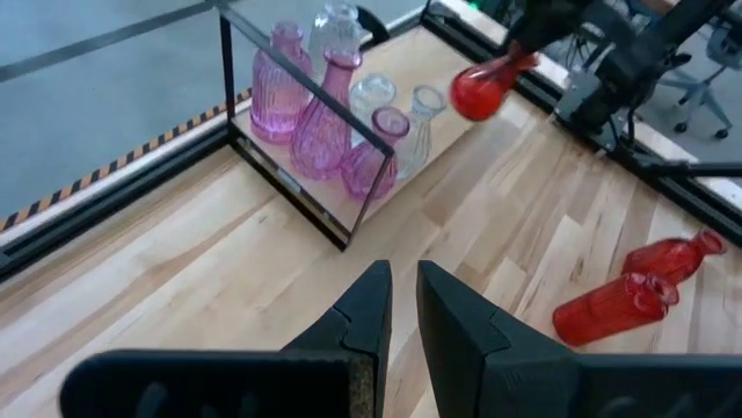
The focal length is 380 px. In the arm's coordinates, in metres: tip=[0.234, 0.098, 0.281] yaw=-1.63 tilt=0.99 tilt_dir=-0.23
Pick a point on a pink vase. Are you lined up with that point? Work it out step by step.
Pink vase: pixel (320, 139)
Where the gripper would land if lowered vertically: (303, 412)
Gap right in the picture: about -0.020 m, after correcting for the viewing angle (in raw pixels, the point is right of the landing spot)
Gap up in the picture: about 0.239 m
Picture right, in the arm's axes = (cos(yaw), sin(yaw)) = (cos(-1.63), sin(-1.63)) = (-0.059, -0.998)
Picture up, in the arm's axes = (-sin(yaw), cos(yaw)) = (0.998, -0.059)
Move = gap right * picture right + gap up * picture up = -0.020 * (-0.059, -0.998) + 0.239 * (0.998, -0.059) = (0.240, 0.006) m
Goal = tip + move = (0.234, 0.098) + (0.240, 0.006) = (0.474, 0.104) m
Length of the move = sqrt(0.240^2 + 0.006^2) = 0.240 m
Lined up (within 0.02 m)? 0.240 >= 0.02, so no
